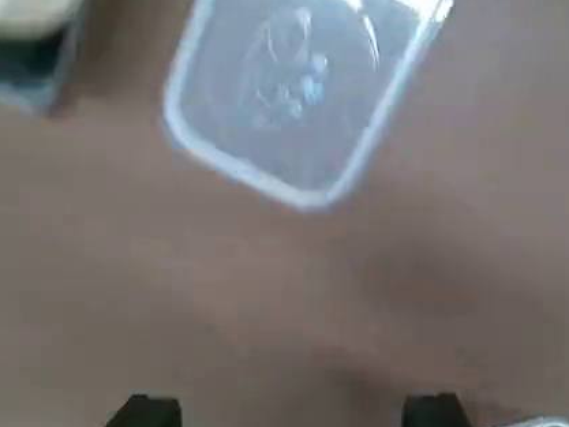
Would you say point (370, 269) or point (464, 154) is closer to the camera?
point (464, 154)

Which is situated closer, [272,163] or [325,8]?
[325,8]

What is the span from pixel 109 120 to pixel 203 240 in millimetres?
85

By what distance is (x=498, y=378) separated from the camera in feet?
0.946

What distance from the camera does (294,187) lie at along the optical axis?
29.0 centimetres

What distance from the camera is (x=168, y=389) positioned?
33.5 centimetres

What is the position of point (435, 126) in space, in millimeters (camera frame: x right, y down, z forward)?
(78, -45, 269)

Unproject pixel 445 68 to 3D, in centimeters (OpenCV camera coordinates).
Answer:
(8.1, -7.3, 26.3)

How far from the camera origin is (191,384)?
1.085 ft

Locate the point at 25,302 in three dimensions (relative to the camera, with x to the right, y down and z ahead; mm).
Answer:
(-163, 56, 343)

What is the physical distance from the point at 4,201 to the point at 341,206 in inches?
8.00

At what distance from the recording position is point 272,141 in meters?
0.289

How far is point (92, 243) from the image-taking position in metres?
0.325

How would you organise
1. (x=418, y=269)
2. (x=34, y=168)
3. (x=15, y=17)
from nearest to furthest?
(x=15, y=17), (x=418, y=269), (x=34, y=168)

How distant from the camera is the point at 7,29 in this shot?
0.745ft

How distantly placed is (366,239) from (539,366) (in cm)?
12.2

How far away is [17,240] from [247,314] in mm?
149

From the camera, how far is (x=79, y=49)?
0.301 metres

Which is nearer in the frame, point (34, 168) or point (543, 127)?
point (543, 127)

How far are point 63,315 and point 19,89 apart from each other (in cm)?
13.7

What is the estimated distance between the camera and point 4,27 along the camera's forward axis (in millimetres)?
223

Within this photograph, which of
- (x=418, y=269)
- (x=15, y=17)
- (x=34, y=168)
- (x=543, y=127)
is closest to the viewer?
(x=15, y=17)

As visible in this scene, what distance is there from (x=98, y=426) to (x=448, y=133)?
28.9cm
